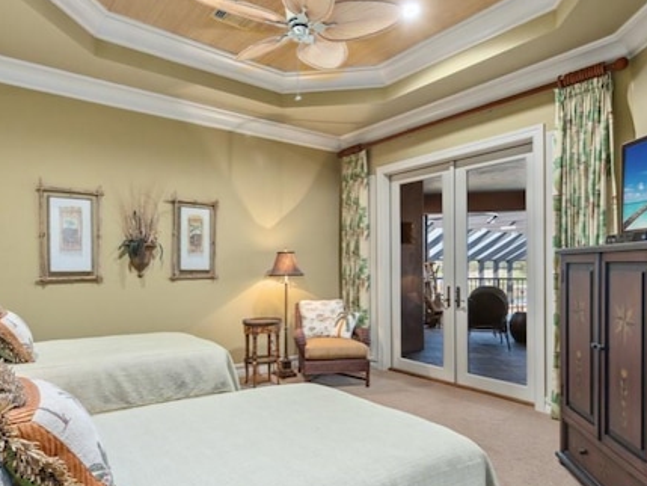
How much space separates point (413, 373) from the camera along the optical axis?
5.10 meters

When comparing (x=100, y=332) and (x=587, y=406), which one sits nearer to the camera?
(x=587, y=406)

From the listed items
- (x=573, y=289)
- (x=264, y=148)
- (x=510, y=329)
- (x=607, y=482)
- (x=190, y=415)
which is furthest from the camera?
(x=264, y=148)

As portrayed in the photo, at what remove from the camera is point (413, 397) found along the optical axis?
420 centimetres

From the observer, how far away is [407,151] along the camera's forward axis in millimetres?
5141

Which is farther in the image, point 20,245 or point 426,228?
point 426,228

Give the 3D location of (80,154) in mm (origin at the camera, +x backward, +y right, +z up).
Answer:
(-3971, -2205, 790)

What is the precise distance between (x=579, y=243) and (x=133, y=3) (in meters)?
3.82

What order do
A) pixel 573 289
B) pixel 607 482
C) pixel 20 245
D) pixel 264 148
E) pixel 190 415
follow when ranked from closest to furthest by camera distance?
pixel 190 415
pixel 607 482
pixel 573 289
pixel 20 245
pixel 264 148

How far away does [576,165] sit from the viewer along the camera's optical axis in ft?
11.7

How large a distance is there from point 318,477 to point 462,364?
3.73 m

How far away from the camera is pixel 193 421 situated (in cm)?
165

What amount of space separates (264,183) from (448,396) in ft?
10.0

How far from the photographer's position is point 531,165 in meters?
4.00

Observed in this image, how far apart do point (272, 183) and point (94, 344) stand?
109 inches

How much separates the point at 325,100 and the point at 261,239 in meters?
1.69

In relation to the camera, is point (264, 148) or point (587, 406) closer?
point (587, 406)

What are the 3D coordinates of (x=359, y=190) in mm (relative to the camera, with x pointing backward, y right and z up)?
(-5566, 443, 636)

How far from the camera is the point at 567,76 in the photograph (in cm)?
365

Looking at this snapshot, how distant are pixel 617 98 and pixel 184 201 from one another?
388cm

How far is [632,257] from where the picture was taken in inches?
83.9

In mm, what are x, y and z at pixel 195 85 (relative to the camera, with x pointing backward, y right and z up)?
(-4099, -1186, 1439)

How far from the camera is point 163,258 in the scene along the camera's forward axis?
4.38 meters
